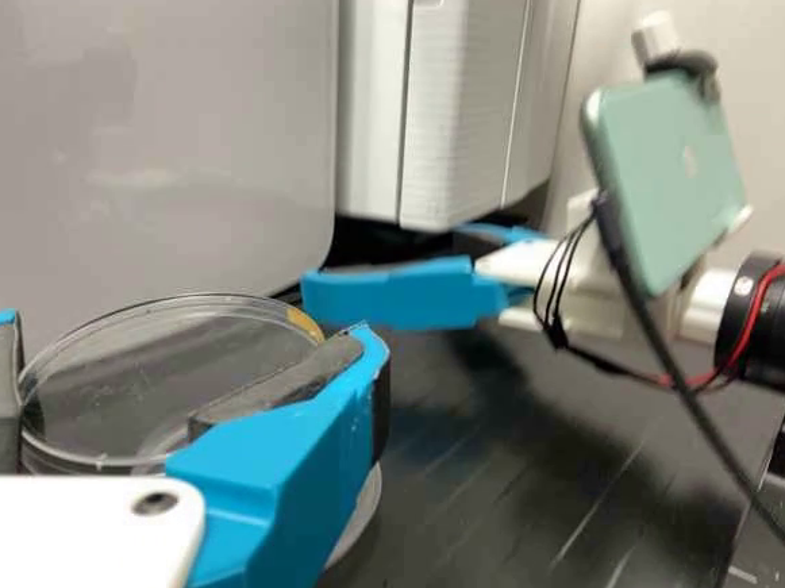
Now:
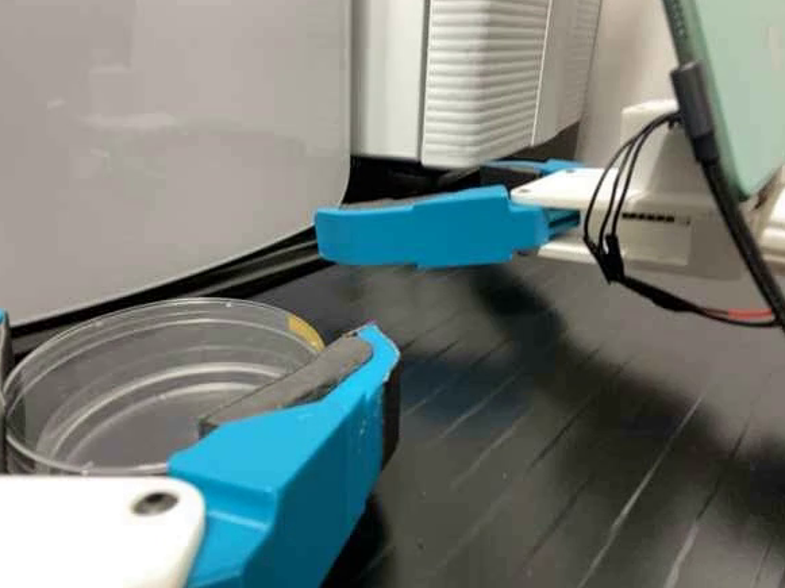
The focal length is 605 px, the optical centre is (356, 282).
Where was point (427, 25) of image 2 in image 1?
[407, 105]
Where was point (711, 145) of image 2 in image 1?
[623, 256]
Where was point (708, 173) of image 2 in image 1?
[622, 276]
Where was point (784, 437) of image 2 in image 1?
[705, 484]
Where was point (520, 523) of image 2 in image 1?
[479, 558]
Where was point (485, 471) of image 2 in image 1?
[451, 512]
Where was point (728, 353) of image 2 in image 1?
[665, 407]
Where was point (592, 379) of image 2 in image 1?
[546, 430]
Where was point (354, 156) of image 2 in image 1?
[338, 215]
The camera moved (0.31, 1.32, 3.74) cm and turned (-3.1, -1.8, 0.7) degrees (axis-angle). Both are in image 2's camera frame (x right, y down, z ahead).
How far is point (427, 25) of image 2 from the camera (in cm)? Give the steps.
In image 1: (407, 105)
Lens distortion: small
Corrected for the turn = (407, 105) rotated by (3.1, 1.8, -0.7) degrees = (425, 67)
Parallax in y = 67 - 25 = 42 px
Pixels from centre = 67 - 282 = -215 px
Depth = (focal length × move down - pixels from centre × move ahead) / parallax = (605 × 1.32 - (-215) × 3.74) / 42 = (798.6 - (-804.1)) / 42 = 1602.7 / 42 = 38.2 cm
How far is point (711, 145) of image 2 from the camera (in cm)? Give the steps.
In image 1: (623, 256)
Lens distortion: small
Corrected for the turn = (623, 256) rotated by (3.1, 1.8, -0.7) degrees = (647, 219)
Parallax in y = 219 - 145 = 74 px
Pixels from centre = 219 - 282 = -63 px
Depth = (focal length × move down - pixels from centre × move ahead) / parallax = (605 × 1.32 - (-63) × 3.74) / 74 = (798.6 - (-235.62)) / 74 = 1034.22 / 74 = 14.0 cm
